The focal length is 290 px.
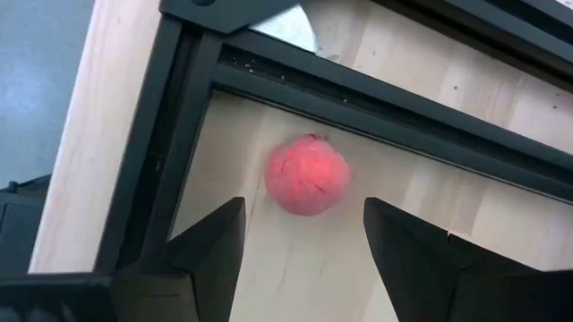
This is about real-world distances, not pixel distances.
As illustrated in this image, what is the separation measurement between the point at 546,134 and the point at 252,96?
15.1 centimetres

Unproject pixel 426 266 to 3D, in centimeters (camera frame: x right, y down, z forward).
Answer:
(3.5, 2.5, 7.0)

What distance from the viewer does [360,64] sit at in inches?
4.83

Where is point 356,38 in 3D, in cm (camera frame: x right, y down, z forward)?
(3.0, -5.1, 12.1)

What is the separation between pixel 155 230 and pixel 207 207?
0.026 metres

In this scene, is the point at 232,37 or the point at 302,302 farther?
the point at 302,302

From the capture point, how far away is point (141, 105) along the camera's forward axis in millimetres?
93

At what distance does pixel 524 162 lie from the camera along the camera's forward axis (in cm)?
12.9

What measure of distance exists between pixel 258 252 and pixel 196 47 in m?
0.087

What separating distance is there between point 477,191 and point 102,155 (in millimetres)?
173

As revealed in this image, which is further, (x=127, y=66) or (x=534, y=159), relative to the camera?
(x=534, y=159)

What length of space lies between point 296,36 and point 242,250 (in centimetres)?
7.5

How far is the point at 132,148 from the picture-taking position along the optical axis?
0.307ft

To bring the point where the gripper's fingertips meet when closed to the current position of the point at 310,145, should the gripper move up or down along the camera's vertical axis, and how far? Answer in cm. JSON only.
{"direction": "up", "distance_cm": 2.5}

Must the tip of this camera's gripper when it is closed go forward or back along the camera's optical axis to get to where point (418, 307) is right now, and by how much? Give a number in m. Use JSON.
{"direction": "back", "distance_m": 0.035}

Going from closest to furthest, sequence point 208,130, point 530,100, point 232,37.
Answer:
point 232,37
point 208,130
point 530,100

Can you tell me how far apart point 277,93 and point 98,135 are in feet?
0.216

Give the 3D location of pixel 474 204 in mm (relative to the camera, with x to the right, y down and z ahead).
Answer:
(99, 22, 150)

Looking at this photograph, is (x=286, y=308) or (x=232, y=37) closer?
(x=232, y=37)

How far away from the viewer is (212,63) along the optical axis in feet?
0.317

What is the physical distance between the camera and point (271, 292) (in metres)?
0.134

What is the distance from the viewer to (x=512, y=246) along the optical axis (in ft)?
0.520

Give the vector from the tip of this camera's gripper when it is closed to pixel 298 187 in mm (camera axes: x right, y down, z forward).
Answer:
(-5, -9, 1)

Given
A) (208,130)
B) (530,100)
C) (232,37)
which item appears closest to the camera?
(232,37)

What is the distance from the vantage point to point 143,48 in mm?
102

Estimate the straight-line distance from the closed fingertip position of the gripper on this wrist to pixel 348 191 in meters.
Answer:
0.033

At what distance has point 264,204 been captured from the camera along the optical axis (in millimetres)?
128
